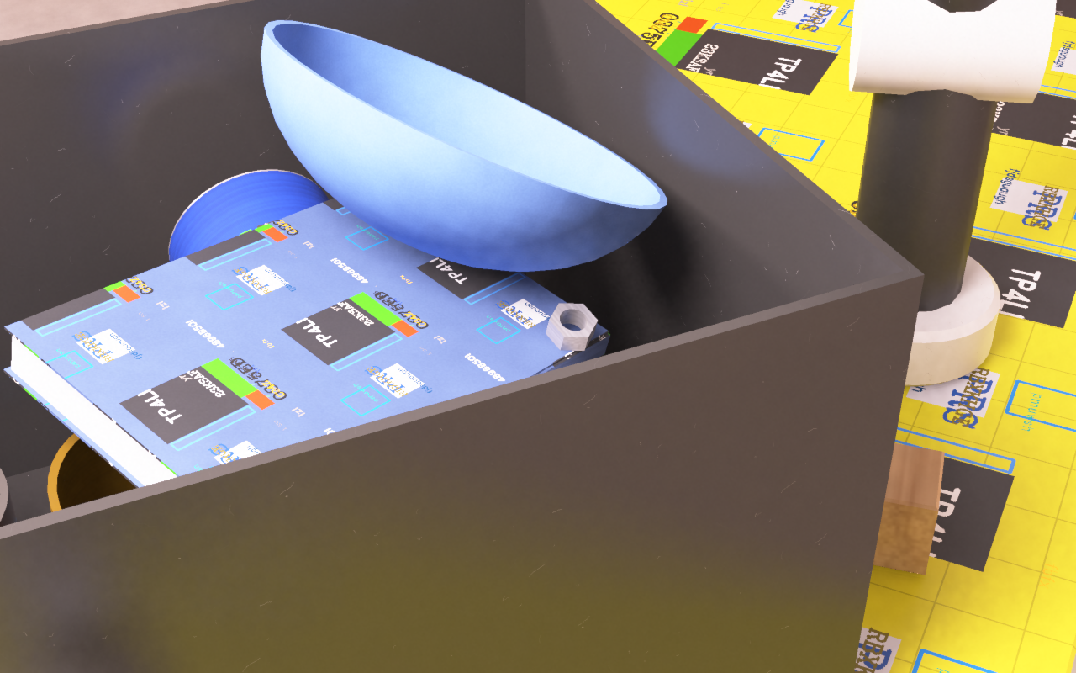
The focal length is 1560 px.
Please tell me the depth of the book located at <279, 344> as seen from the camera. Around 54.6 centimetres
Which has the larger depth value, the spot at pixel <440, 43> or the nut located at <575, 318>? The spot at pixel <440, 43>
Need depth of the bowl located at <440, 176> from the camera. Around 52.2 centimetres
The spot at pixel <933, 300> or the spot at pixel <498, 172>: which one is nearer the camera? The spot at pixel <498, 172>
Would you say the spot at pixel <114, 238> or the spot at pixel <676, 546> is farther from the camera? The spot at pixel <114, 238>
